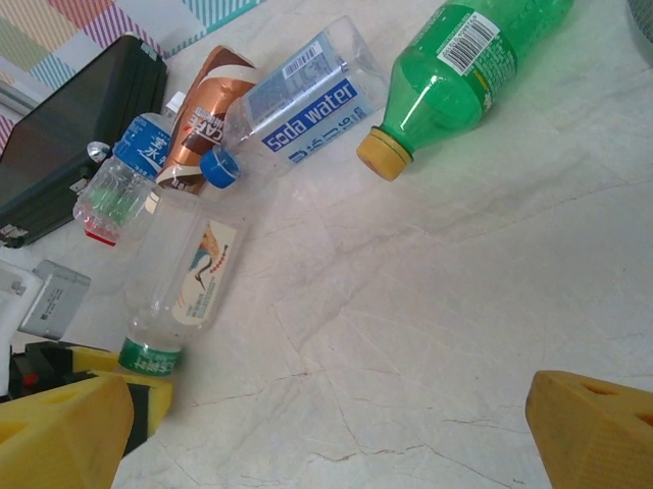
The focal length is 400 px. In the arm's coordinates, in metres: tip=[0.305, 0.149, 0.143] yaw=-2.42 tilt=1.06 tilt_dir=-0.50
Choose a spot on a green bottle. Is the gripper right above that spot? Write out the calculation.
Green bottle: pixel (460, 61)
Spot straight below the gripper: (468, 430)
Gap right in the image ≈ 0.041 m
Gap up in the image ≈ 0.171 m
Image right, in the arm's axes = (cos(yaw), sin(yaw)) = (cos(-2.42), sin(-2.42)) = (-0.751, -0.661)
Image up, in the arm's axes = (-sin(yaw), cos(yaw)) = (0.661, -0.751)
Move = gap right * image right + gap up * image up = 0.041 * (-0.751, -0.661) + 0.171 * (0.661, -0.751) = (0.082, -0.156) m
New position = tip + move = (0.305, 0.149) + (0.082, -0.156) = (0.387, -0.007) m
Distance to move = sqrt(0.082^2 + (-0.156)^2) = 0.176 m
Lined up (within 0.02 m)? 0.176 >= 0.02, so no
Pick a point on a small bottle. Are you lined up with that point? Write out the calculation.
Small bottle: pixel (122, 178)
Spot straight below the gripper: (468, 430)
Gap right in the image ≈ -0.268 m
Gap up in the image ≈ 0.227 m
Image right, in the arm's axes = (cos(yaw), sin(yaw)) = (cos(-2.42), sin(-2.42)) = (-0.751, -0.661)
Image up, in the arm's axes = (-sin(yaw), cos(yaw)) = (0.661, -0.751)
Move = gap right * image right + gap up * image up = -0.268 * (-0.751, -0.661) + 0.227 * (0.661, -0.751) = (0.351, 0.007) m
New position = tip + move = (0.305, 0.149) + (0.351, 0.007) = (0.656, 0.156) m
Distance to move = sqrt(0.351^2 + 0.007^2) = 0.351 m
Lined up (within 0.02 m)? 0.351 >= 0.02, so no
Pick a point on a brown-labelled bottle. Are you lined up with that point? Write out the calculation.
Brown-labelled bottle: pixel (209, 102)
Spot straight below the gripper: (468, 430)
Gap right in the image ≈ -0.156 m
Gap up in the image ≈ 0.259 m
Image right, in the arm's axes = (cos(yaw), sin(yaw)) = (cos(-2.42), sin(-2.42)) = (-0.751, -0.661)
Image up, in the arm's axes = (-sin(yaw), cos(yaw)) = (0.661, -0.751)
Move = gap right * image right + gap up * image up = -0.156 * (-0.751, -0.661) + 0.259 * (0.661, -0.751) = (0.288, -0.091) m
New position = tip + move = (0.305, 0.149) + (0.288, -0.091) = (0.593, 0.058) m
Distance to move = sqrt(0.288^2 + (-0.091)^2) = 0.302 m
Lined up (within 0.02 m)? 0.302 >= 0.02, so no
